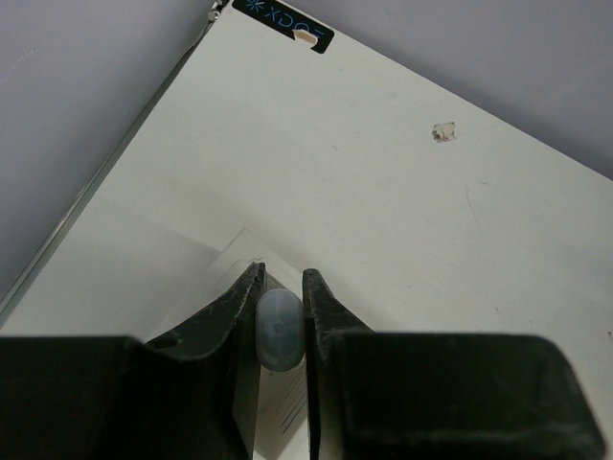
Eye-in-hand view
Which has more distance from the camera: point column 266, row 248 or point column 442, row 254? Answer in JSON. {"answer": "point column 442, row 254"}
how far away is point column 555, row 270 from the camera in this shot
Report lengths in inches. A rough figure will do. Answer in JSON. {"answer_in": 15}
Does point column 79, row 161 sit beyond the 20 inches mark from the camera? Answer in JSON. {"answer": false}
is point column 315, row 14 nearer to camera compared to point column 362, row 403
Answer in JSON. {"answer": false}
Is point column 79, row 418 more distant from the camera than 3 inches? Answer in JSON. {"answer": false}
